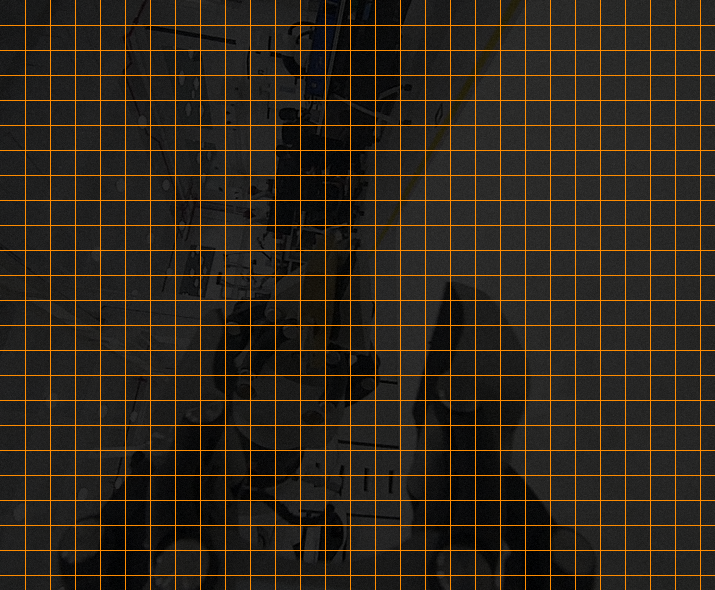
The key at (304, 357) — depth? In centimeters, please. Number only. 15.6
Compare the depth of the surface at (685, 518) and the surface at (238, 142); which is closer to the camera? surface at (685, 518)
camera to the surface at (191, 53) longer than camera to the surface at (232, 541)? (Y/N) Y
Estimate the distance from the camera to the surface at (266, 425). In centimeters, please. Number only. 20.9
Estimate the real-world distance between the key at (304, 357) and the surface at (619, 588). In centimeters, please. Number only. 19.0
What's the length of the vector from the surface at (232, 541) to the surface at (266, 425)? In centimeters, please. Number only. 15.4
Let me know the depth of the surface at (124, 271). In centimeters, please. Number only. 536.9
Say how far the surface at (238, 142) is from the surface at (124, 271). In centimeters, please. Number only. 258.6
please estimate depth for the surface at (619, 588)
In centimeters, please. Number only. 18.2
